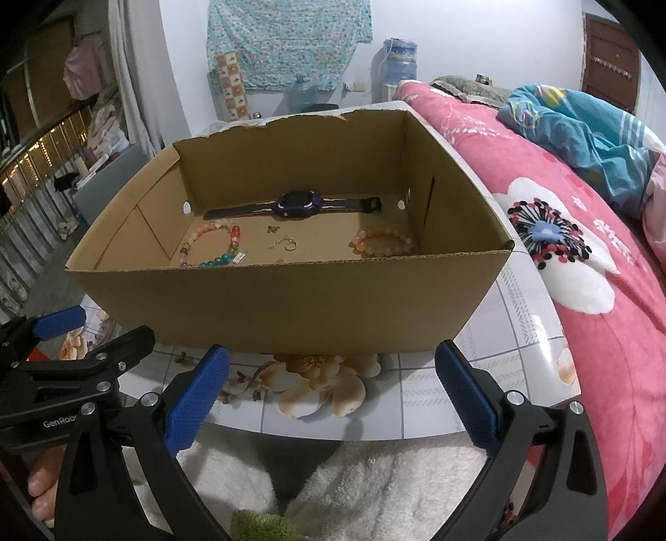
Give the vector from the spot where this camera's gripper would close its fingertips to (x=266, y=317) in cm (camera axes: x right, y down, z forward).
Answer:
(-3.6, -1.3, 0.9)

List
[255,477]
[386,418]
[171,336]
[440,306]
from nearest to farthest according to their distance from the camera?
1. [440,306]
2. [386,418]
3. [171,336]
4. [255,477]

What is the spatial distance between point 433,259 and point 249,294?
0.279ft

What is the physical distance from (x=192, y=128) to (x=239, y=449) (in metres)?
2.014

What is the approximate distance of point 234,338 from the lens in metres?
0.169

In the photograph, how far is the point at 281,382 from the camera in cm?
17.9

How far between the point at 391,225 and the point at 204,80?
7.258 feet

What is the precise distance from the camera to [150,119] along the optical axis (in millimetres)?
1254

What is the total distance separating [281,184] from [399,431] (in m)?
0.295

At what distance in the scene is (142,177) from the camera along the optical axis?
0.689 ft

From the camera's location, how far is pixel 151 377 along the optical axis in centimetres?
18.1

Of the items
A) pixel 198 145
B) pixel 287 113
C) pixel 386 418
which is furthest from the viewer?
pixel 287 113

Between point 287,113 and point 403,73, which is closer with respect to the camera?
point 403,73

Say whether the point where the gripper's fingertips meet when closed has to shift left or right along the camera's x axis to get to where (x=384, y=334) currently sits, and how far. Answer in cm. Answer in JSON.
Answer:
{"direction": "right", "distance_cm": 3.3}

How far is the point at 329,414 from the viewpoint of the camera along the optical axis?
0.529 ft

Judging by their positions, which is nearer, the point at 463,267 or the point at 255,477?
the point at 463,267

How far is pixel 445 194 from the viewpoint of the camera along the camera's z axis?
0.538 ft

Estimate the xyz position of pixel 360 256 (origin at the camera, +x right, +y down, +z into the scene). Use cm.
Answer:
(3.0, -1.9, 24.9)

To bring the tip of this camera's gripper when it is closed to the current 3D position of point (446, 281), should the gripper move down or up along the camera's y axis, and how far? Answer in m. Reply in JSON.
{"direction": "up", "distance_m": 0.034}

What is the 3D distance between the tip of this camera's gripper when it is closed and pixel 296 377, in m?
0.070

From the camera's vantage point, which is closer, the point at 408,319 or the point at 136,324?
the point at 408,319

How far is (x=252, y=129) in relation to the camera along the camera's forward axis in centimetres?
25.0

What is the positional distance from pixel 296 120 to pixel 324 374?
25.4 cm

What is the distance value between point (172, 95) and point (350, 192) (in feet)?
5.983

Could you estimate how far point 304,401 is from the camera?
168mm

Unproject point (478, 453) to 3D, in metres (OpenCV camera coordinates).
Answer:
(0.120, 0.144, 0.144)

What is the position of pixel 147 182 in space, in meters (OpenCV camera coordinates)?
(-0.203, -0.104, 0.219)
